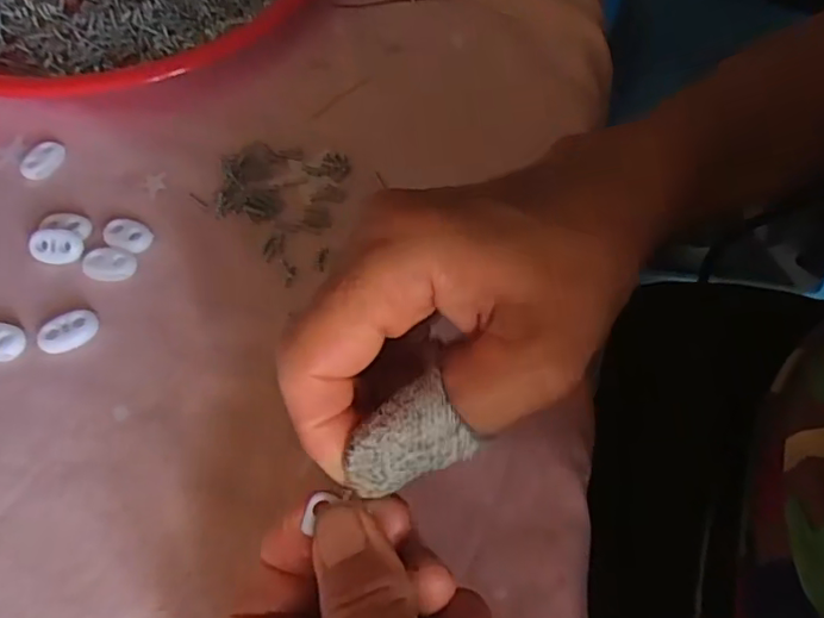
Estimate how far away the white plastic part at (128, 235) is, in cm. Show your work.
Endpoints: (104, 227), (152, 242)
Actual span: about 2.3 cm
Span in pixels = sqrt((152 - 104)^2 + (242 - 227)^2) = 50 px
Focal length: about 670 px
Distance from the camera = focal length * actual span / span in pixels = 670 * 2.3 / 50 = 30.8 cm
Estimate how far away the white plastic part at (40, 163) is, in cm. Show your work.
Endpoints: (20, 161), (64, 161)
Actual span: about 2.1 cm
Span in pixels = 64 - 20 = 44 px
Distance from the camera = focal length * actual span / span in pixels = 670 * 2.1 / 44 = 32.0 cm
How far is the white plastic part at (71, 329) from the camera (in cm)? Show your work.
Endpoints: (37, 345), (98, 318)
Actual span: about 2.7 cm
Span in pixels = sqrt((98 - 37)^2 + (345 - 318)^2) = 67 px
Distance from the camera = focal length * actual span / span in pixels = 670 * 2.7 / 67 = 27.0 cm
